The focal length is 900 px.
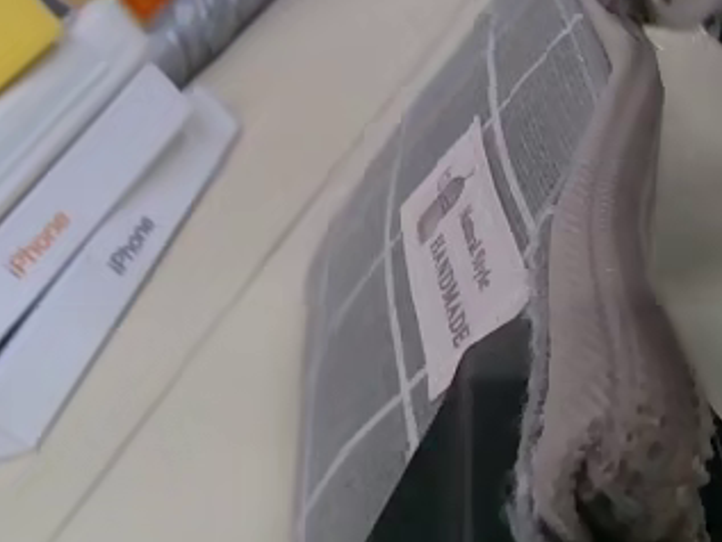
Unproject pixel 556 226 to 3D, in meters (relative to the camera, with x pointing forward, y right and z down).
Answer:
(0.080, 0.018, -0.004)

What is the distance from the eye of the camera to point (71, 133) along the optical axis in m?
0.36

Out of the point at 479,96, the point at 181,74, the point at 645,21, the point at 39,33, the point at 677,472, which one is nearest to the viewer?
the point at 677,472

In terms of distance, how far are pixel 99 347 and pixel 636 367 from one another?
313 mm

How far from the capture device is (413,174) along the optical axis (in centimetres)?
18.1

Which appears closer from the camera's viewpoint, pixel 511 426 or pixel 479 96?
pixel 511 426

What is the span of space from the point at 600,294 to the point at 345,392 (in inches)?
4.06

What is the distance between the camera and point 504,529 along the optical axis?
0.214 feet

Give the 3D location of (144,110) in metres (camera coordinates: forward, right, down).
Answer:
(0.384, -0.088, -0.067)

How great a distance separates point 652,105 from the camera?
0.333 ft

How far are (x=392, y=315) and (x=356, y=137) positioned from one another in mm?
194

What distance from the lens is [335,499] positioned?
0.495 ft

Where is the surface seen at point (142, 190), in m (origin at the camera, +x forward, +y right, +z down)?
(0.380, -0.088, -0.033)

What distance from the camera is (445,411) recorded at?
8.0 cm

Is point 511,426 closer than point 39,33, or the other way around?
point 511,426

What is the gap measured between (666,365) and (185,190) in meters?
0.35

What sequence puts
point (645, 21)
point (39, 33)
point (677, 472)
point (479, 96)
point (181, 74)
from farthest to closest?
point (181, 74)
point (39, 33)
point (479, 96)
point (645, 21)
point (677, 472)

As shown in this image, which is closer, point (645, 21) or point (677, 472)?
point (677, 472)

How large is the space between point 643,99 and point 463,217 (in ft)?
0.17

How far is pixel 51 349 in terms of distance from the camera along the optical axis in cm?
34.1

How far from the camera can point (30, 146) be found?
1.150 feet

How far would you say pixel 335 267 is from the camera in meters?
0.20

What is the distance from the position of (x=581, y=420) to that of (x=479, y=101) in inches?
4.60
